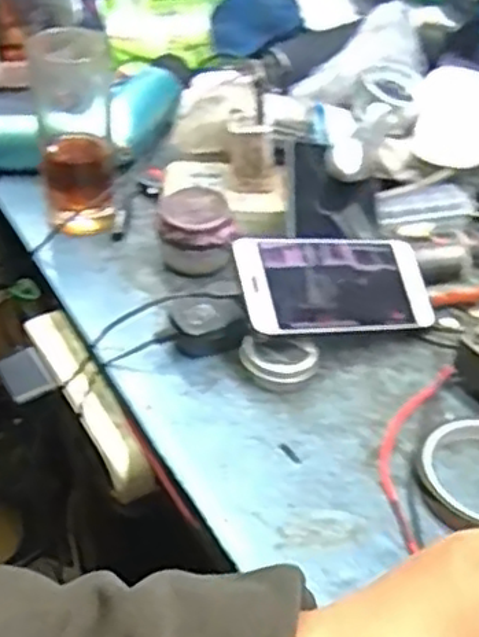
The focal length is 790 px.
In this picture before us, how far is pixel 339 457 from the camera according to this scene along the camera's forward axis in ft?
1.663

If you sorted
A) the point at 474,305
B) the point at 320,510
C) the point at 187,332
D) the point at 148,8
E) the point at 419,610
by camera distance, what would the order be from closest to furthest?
the point at 419,610, the point at 320,510, the point at 187,332, the point at 474,305, the point at 148,8

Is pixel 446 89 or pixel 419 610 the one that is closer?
pixel 419 610

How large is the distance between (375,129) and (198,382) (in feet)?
0.960

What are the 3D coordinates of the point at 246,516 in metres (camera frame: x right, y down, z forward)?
(0.004, 0.118, 0.468)

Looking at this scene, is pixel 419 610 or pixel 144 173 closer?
pixel 419 610

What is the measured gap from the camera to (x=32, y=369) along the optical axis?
600 millimetres

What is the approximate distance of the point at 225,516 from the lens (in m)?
0.467

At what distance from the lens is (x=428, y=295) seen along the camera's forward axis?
0.617 m

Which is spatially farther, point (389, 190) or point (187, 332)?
point (389, 190)

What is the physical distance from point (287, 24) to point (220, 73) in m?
0.093

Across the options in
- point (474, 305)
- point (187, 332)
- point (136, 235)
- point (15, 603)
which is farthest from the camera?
point (136, 235)

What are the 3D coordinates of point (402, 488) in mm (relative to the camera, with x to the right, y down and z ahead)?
(101, 106, 493)

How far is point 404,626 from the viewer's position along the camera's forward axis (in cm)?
30.5

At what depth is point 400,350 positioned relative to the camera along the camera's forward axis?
1.944 feet

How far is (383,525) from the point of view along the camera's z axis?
1.534 ft

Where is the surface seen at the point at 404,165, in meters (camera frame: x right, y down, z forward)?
(0.149, -0.138, 0.735)

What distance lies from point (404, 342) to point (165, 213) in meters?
0.210

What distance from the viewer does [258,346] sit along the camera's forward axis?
1.805 ft

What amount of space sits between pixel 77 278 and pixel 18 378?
0.348 feet

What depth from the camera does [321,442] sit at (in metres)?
0.517

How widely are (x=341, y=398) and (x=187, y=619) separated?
26.0cm

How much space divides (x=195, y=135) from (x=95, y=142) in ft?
0.353
